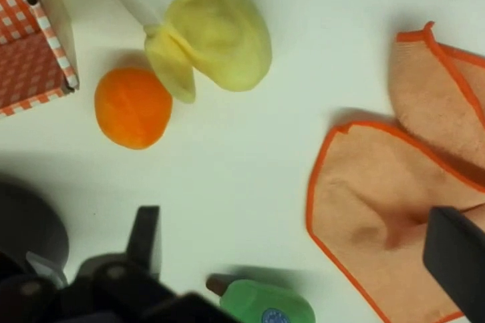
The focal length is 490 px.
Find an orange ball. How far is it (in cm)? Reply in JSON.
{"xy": [131, 95], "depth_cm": 32.3}
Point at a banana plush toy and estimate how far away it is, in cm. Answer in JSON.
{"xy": [190, 5], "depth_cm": 27.6}
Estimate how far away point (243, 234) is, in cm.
42.3
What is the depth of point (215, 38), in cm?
27.3
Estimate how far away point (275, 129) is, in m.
0.37
